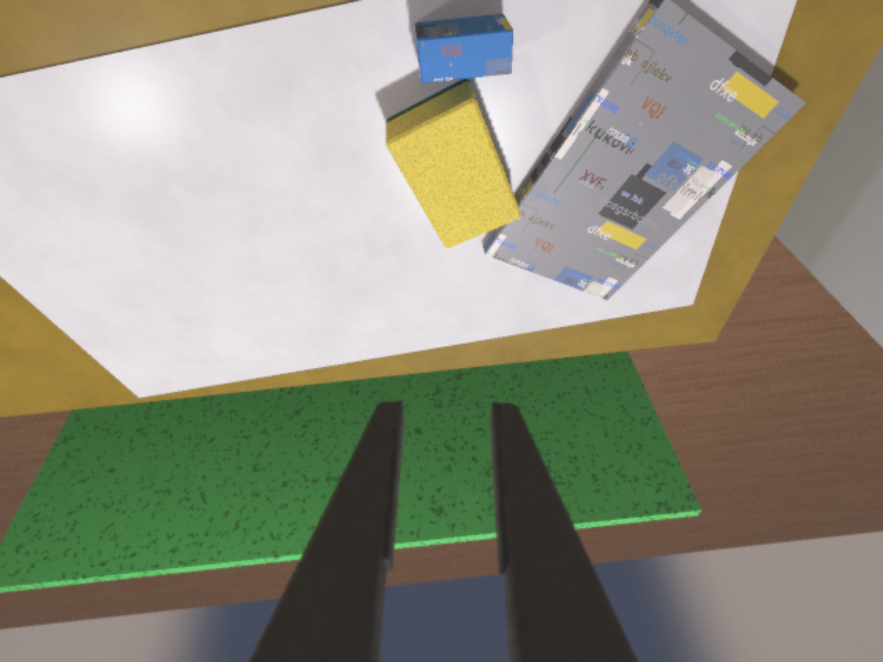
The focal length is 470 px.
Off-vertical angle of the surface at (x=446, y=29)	1 degree
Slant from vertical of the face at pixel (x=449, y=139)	90 degrees
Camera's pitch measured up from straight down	47 degrees
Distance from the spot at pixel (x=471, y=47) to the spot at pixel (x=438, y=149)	6.5 cm
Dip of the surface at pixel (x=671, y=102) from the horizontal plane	0 degrees
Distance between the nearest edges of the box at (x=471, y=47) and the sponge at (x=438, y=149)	1.2 cm
